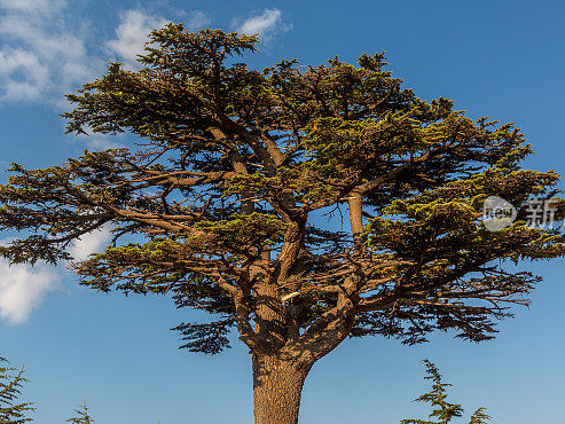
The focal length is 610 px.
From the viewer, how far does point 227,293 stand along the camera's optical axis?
20.2m

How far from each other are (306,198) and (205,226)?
2913 millimetres

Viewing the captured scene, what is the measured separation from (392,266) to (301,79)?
563 centimetres

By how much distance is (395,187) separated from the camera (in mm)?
19197

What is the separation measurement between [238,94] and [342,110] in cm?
305

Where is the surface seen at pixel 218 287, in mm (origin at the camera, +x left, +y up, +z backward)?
(2060, -2405, -19700)

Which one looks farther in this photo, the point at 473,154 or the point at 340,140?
the point at 473,154

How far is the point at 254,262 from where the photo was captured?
18.2 metres

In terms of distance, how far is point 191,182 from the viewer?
20.0 meters

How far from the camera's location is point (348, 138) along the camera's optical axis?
14.4 m

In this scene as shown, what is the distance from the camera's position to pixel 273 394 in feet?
56.8

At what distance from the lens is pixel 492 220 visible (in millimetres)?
14117

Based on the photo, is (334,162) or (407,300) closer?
(334,162)

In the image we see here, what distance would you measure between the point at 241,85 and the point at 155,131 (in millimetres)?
3258

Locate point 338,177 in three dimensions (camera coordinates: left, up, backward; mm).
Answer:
(-1459, 913, -15957)

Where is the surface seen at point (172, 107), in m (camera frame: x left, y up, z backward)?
(3.26, 3.11, -18.16)

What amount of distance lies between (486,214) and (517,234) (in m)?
0.90

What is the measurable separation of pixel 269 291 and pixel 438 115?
6859mm

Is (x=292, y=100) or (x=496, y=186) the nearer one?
(x=496, y=186)

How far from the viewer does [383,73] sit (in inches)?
629

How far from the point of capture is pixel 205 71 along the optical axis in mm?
16887
